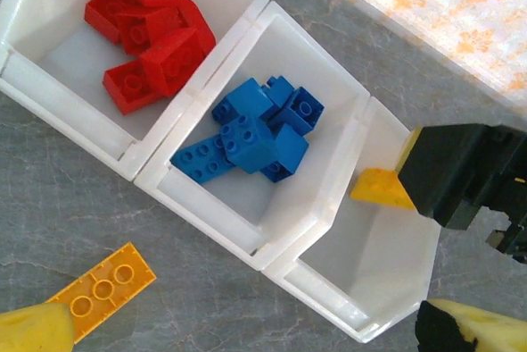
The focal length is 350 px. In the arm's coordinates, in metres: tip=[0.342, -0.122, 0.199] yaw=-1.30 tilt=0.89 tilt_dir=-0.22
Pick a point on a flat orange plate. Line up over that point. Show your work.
Flat orange plate: at (103, 289)
Where the gripper would land: (120, 307)
Error right in the picture ≈ -0.012 m
Error up in the picture ≈ 0.013 m
Picture right, in the arm's axes = (cos(yaw), sin(yaw)) = (cos(-1.30), sin(-1.30)) = (0.267, -0.964)
Picture up, in the arm's axes = (-sin(yaw), cos(yaw)) = (0.964, 0.267)
Move = error right × picture right + error up × picture up = -0.012 × (0.267, -0.964) + 0.013 × (0.964, 0.267) = (0.009, 0.015) m
Goal = tip + move = (0.342, -0.122) + (0.009, 0.015) = (0.351, -0.107) m
Distance to move = √(0.009² + 0.015²) = 0.017 m
Lined up already (within 0.02 m)? 0.017 < 0.02, so yes
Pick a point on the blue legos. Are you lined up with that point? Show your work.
Blue legos: at (255, 135)
Where the gripper would land: (120, 307)
Error right in the picture ≈ 0.083 m
Error up in the picture ≈ 0.126 m
Picture right, in the arm's axes = (cos(yaw), sin(yaw)) = (cos(-1.30), sin(-1.30)) = (0.267, -0.964)
Picture up, in the arm's axes = (-sin(yaw), cos(yaw)) = (0.964, 0.267)
Move = error right × picture right + error up × picture up = 0.083 × (0.267, -0.964) + 0.126 × (0.964, 0.267) = (0.144, -0.046) m
Goal = tip + move = (0.342, -0.122) + (0.144, -0.046) = (0.486, -0.168) m
Distance to move = √(0.144² + (-0.046)²) = 0.151 m
Lined up (within 0.02 m)? 0.151 ≥ 0.02, so no
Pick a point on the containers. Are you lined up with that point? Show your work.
Containers: at (148, 163)
Where the gripper would land: (120, 307)
Error right in the picture ≈ 0.005 m
Error up in the picture ≈ 0.094 m
Picture right, in the arm's axes = (cos(yaw), sin(yaw)) = (cos(-1.30), sin(-1.30)) = (0.267, -0.964)
Picture up, in the arm's axes = (-sin(yaw), cos(yaw)) = (0.964, 0.267)
Move = error right × picture right + error up × picture up = 0.005 × (0.267, -0.964) + 0.094 × (0.964, 0.267) = (0.092, 0.020) m
Goal = tip + move = (0.342, -0.122) + (0.092, 0.020) = (0.434, -0.102) m
Distance to move = √(0.092² + 0.020²) = 0.094 m
Lined up (within 0.02 m)? 0.094 ≥ 0.02, so no
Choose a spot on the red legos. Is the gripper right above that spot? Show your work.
Red legos: at (148, 41)
Where the gripper would land: (120, 307)
Error right in the picture ≈ 0.000 m
Error up in the picture ≈ 0.198 m
Picture right, in the arm's axes = (cos(yaw), sin(yaw)) = (cos(-1.30), sin(-1.30)) = (0.267, -0.964)
Picture up, in the arm's axes = (-sin(yaw), cos(yaw)) = (0.964, 0.267)
Move = error right × picture right + error up × picture up = 0.000 × (0.267, -0.964) + 0.198 × (0.964, 0.267) = (0.191, 0.053) m
Goal = tip + move = (0.342, -0.122) + (0.191, 0.053) = (0.533, -0.069) m
Distance to move = √(0.191² + 0.053²) = 0.198 m
Lined up (within 0.02 m)? 0.198 ≥ 0.02, so no
